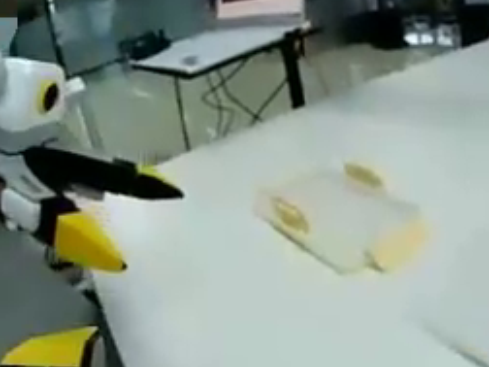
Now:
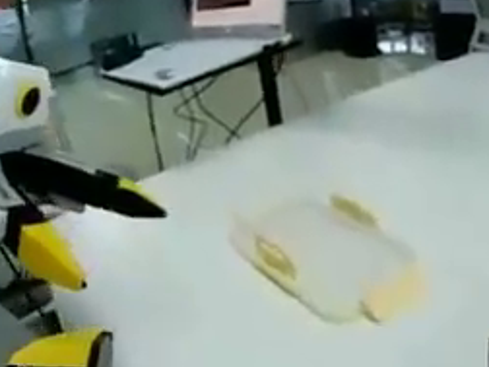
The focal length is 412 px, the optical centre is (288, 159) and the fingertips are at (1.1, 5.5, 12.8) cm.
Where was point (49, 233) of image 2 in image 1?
[86, 221]
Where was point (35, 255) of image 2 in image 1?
[73, 242]
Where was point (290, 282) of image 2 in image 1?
[304, 237]
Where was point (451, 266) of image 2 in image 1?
[456, 226]
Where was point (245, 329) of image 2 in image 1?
[262, 281]
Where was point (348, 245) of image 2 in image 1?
[361, 209]
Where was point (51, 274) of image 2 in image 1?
[88, 259]
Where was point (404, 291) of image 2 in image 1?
[410, 245]
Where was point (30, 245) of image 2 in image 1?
[67, 233]
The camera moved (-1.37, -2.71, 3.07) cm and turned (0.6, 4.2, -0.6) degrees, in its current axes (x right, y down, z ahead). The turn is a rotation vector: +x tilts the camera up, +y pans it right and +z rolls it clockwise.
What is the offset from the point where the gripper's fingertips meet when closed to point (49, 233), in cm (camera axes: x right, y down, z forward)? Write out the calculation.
In image 1: (86, 221)
Lens distortion: too large to triangulate
Depth ~ 21.9 cm
Right of the camera ~ -14.7 cm
Down from the camera ~ 4.5 cm
Offset = (right, down, depth) - fingertips = (-14.7, 4.5, 21.9) - (1.1, 5.5, 12.8) = (-15.8, -1.0, 9.1) cm
Would the fingertips close on that exact spot? no
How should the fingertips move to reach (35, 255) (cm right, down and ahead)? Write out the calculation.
In image 1: (73, 242)
Lens distortion: too large to triangulate
Depth ~ 21.3 cm
Right of the camera ~ -15.5 cm
Down from the camera ~ 5.8 cm
Offset = (right, down, depth) - fingertips = (-15.5, 5.8, 21.3) - (1.1, 5.5, 12.8) = (-16.6, 0.3, 8.5) cm
Would the fingertips close on that exact spot? no
